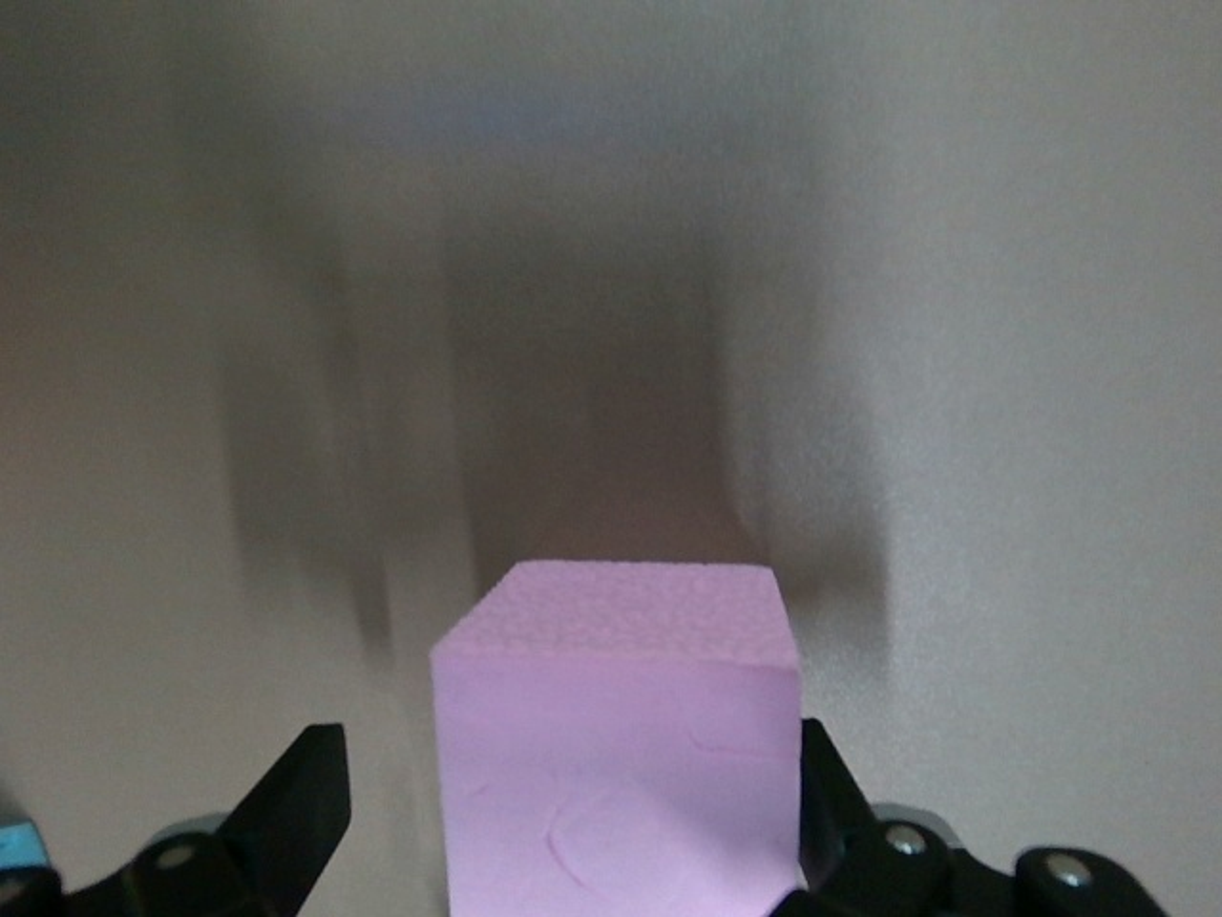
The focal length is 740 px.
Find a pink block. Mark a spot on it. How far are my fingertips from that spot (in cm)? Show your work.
Where the fingertips would meet: at (566, 730), depth ≈ 16.4 cm
Pink block: at (621, 715), depth ≈ 11.5 cm
Ahead = object depth - fingertip depth = 11.5 - 16.4 = -4.9 cm
Right of the fingertips ≈ 1.2 cm
Down from the fingertips ≈ -2.0 cm
Straight-line distance = sqrt(ahead^2 + right^2 + down^2) = sqrt((-4.9)^2 + 1.2^2 + (-2.0)^2) = 5.4 cm
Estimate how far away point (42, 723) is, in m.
0.198
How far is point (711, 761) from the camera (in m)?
0.115
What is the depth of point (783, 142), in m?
0.156
